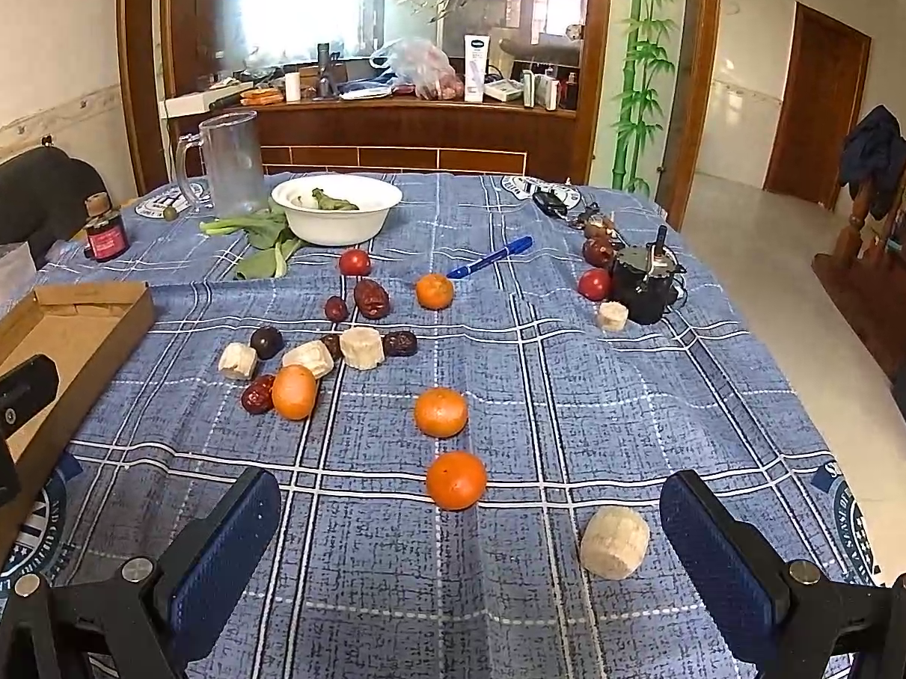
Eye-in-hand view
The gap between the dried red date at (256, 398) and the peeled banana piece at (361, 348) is 5.6cm.
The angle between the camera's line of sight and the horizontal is 37°.
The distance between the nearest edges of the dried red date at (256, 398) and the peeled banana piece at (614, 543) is 21.4cm.
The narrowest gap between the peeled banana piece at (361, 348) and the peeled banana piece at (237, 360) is 6.5cm.
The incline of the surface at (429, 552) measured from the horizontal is 0°.
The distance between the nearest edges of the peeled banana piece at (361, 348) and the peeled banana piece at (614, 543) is 19.4cm.
